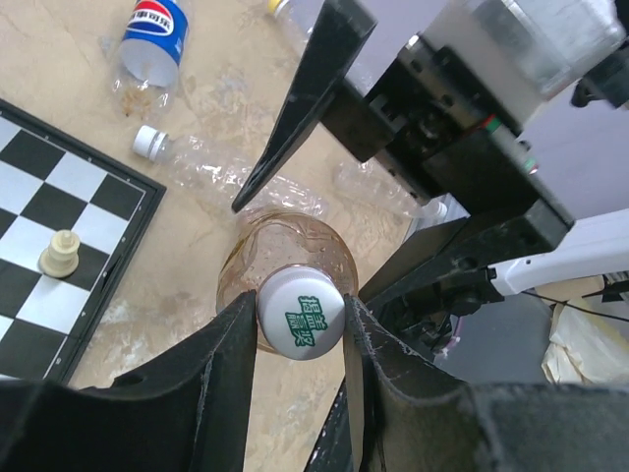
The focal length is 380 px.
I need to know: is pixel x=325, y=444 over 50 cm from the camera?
No
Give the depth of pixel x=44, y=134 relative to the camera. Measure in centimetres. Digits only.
32.6
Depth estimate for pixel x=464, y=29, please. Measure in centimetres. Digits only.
14.3
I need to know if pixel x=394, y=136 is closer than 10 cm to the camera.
No
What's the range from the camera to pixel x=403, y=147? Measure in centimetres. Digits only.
22.0
